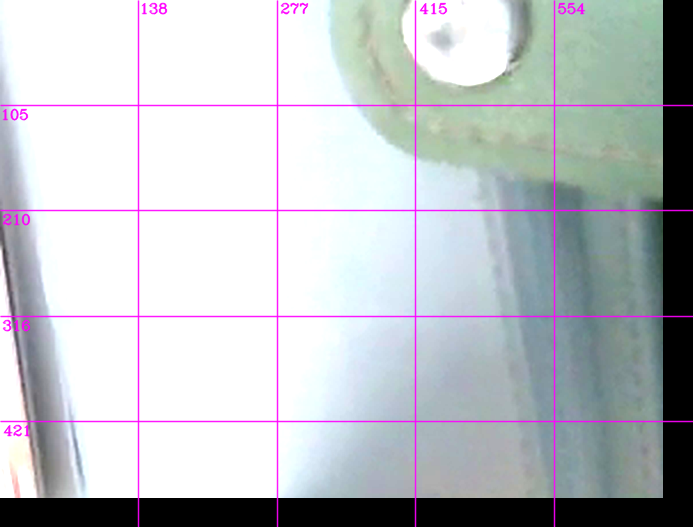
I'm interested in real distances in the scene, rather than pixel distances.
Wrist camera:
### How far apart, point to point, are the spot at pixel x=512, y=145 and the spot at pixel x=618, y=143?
Around 0.7 centimetres, point to point.

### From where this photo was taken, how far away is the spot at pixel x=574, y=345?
It's about 7.6 centimetres away.

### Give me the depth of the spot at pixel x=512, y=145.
I'd say 6.6 centimetres.

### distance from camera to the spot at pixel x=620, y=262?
7.5 centimetres, roughly.

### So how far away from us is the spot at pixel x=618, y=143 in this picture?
Somewhere near 6.3 centimetres.

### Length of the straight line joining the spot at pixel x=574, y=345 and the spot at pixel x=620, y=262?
Roughly 0.8 centimetres in a straight line.

